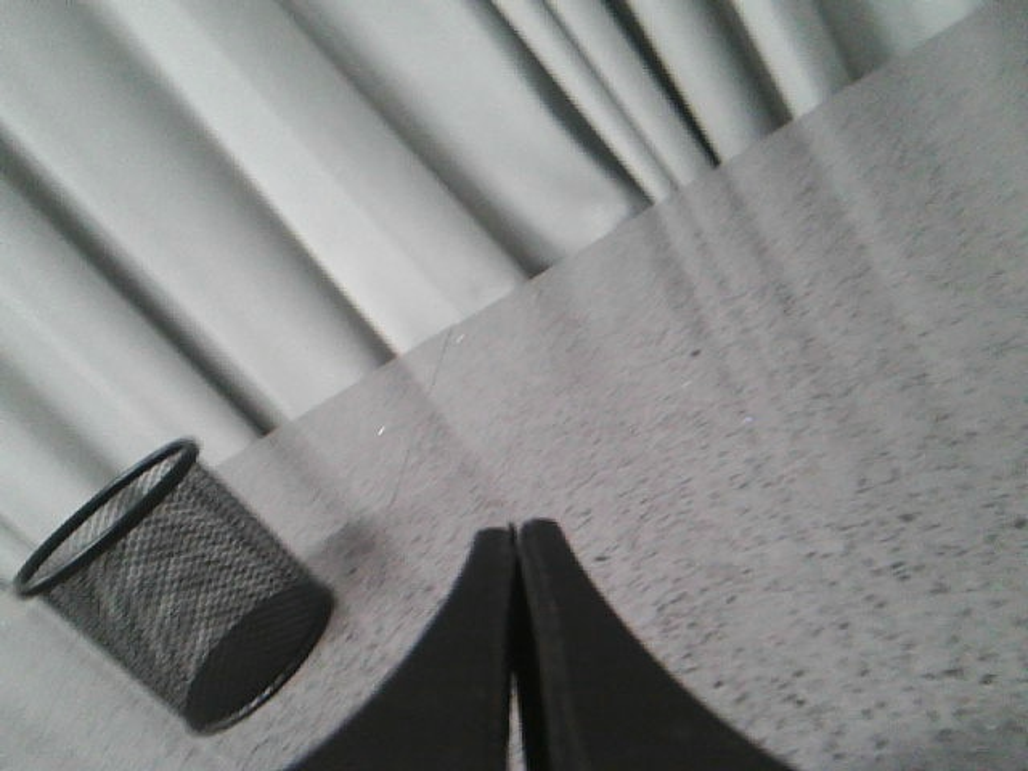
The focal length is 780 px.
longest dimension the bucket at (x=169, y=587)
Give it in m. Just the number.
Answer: 0.126
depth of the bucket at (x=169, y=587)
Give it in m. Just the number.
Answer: 0.310
